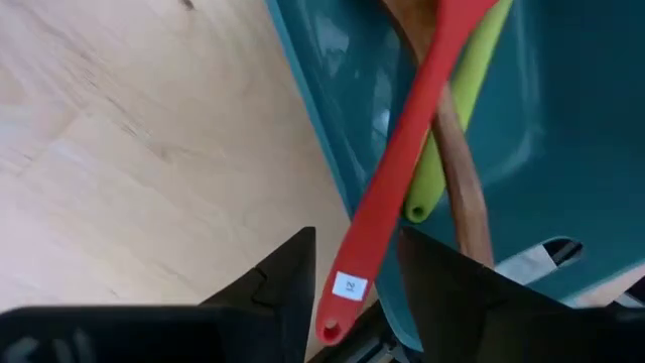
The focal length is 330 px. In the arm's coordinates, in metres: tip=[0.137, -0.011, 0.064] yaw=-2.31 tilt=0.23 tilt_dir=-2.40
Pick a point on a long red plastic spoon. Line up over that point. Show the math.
Long red plastic spoon: at (368, 227)
Spot straight below the gripper: (311, 165)
Offset right in the picture ~ 0.008 m
Offset up in the picture ~ -0.002 m
Picture right, in the arm's axes = (cos(yaw), sin(yaw)) = (cos(-2.31), sin(-2.31)) = (-0.674, -0.739)
Picture up, in the arm's axes = (-sin(yaw), cos(yaw)) = (0.739, -0.674)
Move = offset right * picture right + offset up * picture up = 0.008 * (-0.674, -0.739) + (-0.002) * (0.739, -0.674) = (-0.007, -0.005) m
New position = tip + move = (0.137, -0.011) + (-0.007, -0.005) = (0.130, -0.016) m
Length of the move = sqrt((-0.007)**2 + (-0.005)**2) = 0.009 m
Lined up to begin with (within 0.02 m)? 0.009 < 0.02, so yes
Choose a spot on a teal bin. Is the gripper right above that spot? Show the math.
Teal bin: at (554, 135)
Spot straight below the gripper: (311, 165)
Offset right in the picture ~ 0.139 m
Offset up in the picture ~ 0.014 m
Picture right, in the arm's axes = (cos(yaw), sin(yaw)) = (cos(-2.31), sin(-2.31)) = (-0.674, -0.739)
Picture up, in the arm's axes = (-sin(yaw), cos(yaw)) = (0.739, -0.674)
Move = offset right * picture right + offset up * picture up = 0.139 * (-0.674, -0.739) + 0.014 * (0.739, -0.674) = (-0.083, -0.112) m
New position = tip + move = (0.137, -0.011) + (-0.083, -0.112) = (0.054, -0.123) m
Length of the move = sqrt((-0.083)**2 + (-0.112)**2) = 0.139 m
Lined up (within 0.02 m)? 0.139 >= 0.02, so no
